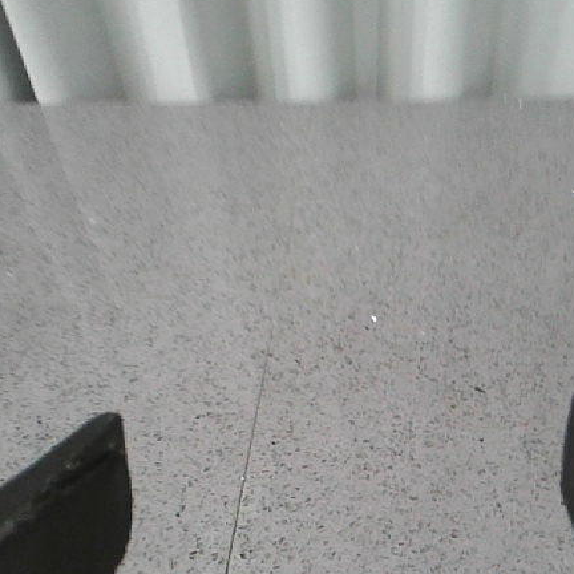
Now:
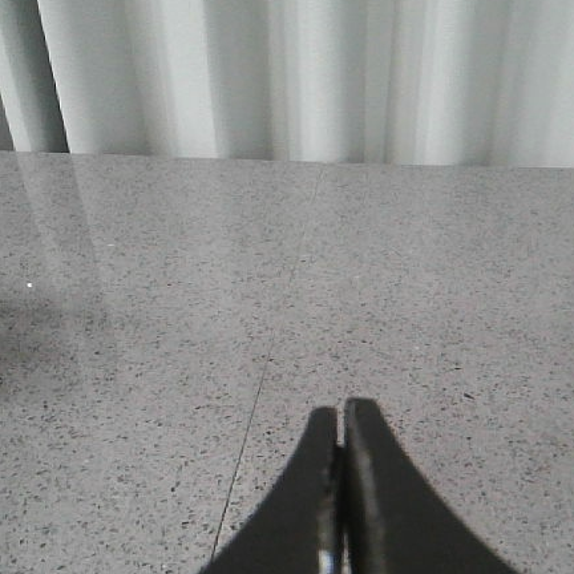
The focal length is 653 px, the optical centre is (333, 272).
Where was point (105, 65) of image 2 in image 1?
[66, 5]
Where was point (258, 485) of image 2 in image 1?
[266, 506]
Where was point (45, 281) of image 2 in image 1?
[26, 268]
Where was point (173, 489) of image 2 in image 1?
[178, 514]
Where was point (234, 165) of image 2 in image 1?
[216, 112]
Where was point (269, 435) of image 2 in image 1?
[273, 445]
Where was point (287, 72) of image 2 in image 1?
[268, 3]
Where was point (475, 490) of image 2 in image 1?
[489, 502]
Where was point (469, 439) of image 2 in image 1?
[482, 441]
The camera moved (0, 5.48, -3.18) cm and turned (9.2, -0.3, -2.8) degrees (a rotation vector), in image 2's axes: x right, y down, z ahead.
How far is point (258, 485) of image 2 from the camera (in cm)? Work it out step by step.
Same point in image 1: (266, 506)
Lens distortion: small
With the camera's turn undone = (266, 506) rotated by (-9.2, 0.3, 2.8) degrees = (250, 629)
Parallax in y = 629 − 485 = 144 px
Pixels from centre = 629 − 272 = 357 px
Depth = (focal length × move down − pixels from centre × move ahead) ÷ parallax = (653 × 5.48 − 357 × (-3.18)) ÷ 144 = (3578.44 − (-1135.26)) ÷ 144 = 4713.7 ÷ 144 = 32.7 cm
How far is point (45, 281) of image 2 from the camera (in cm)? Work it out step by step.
Same point in image 1: (26, 268)
Lens distortion: small
With the camera's turn undone = (26, 268) rotated by (-9.2, 0.3, 2.8) degrees = (25, 358)
Parallax in y = 358 − 281 = 77 px
Pixels from centre = 358 − 272 = 86 px
Depth = (focal length × move down − pixels from centre × move ahead) ÷ parallax = (653 × 5.48 − 86 × (-3.18)) ÷ 77 = (3578.44 − (-273.48)) ÷ 77 = 3851.92 ÷ 77 = 50.0 cm
